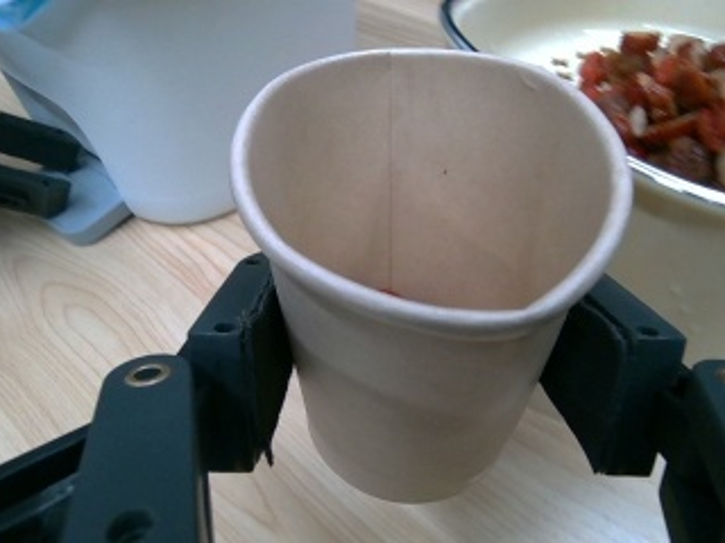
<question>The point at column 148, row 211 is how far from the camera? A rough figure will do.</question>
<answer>0.27 m</answer>
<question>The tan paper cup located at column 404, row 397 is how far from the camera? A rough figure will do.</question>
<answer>0.07 m</answer>
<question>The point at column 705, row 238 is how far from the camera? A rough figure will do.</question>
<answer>0.11 m</answer>
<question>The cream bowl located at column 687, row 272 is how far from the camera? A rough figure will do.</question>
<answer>0.12 m</answer>
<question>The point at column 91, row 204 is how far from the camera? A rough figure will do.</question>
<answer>0.28 m</answer>
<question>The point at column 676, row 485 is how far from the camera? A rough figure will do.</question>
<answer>0.07 m</answer>
